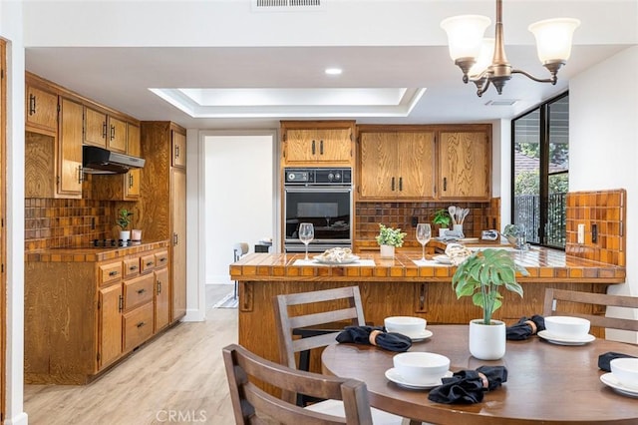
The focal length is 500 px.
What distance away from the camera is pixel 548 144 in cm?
443

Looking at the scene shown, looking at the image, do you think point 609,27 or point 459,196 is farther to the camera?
point 459,196

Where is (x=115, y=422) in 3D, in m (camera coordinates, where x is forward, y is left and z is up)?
(2.98, 1.21, -1.25)

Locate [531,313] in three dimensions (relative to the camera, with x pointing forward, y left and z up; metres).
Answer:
(2.99, -1.27, -0.60)

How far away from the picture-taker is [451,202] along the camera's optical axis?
5.64m

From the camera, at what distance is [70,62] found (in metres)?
3.05

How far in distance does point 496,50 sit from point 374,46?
0.88m

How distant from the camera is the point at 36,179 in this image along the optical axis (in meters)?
3.70

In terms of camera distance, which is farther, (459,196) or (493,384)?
(459,196)

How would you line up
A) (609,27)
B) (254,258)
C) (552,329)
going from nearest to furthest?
(552,329) → (609,27) → (254,258)

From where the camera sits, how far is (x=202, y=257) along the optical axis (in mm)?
5824

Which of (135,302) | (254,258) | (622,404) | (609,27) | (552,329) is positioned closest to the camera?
(622,404)

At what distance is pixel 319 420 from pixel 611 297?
1689mm

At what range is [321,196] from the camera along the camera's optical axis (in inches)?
205

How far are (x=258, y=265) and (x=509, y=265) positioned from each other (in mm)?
1675

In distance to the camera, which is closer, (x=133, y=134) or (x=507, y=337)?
(x=507, y=337)

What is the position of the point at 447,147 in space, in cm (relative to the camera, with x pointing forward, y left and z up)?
(551, -141, 72)

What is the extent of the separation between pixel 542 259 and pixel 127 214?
3.92 m

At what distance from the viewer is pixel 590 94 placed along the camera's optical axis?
3.17 metres

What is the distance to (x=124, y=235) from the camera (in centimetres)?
457

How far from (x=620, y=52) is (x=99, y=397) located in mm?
3902

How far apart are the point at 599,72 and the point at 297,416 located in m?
2.98

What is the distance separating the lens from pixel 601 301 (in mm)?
2145
